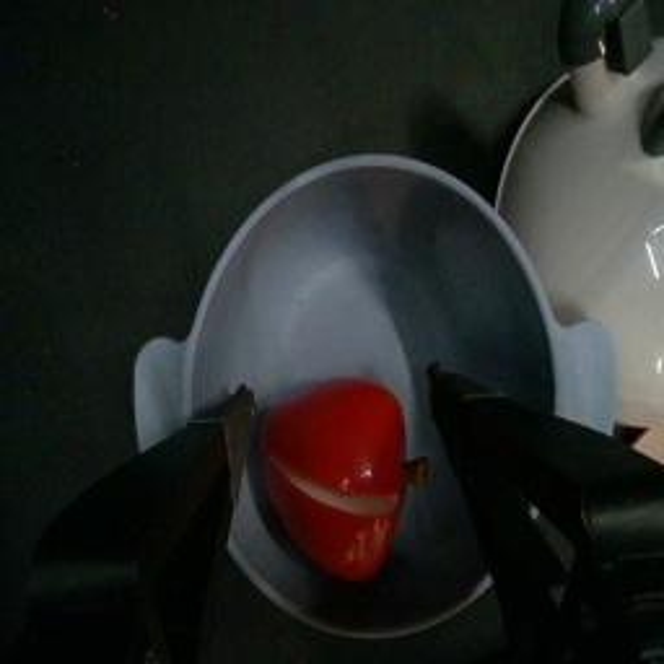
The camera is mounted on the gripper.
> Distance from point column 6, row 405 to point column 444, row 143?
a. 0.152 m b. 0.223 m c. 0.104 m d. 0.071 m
b
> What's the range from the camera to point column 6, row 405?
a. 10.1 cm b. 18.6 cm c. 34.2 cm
b
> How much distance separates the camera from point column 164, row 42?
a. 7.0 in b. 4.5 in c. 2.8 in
a
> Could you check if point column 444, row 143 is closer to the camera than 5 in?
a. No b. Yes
a
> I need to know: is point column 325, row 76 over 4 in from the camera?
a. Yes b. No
a
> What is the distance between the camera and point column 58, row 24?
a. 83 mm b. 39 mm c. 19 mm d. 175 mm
d
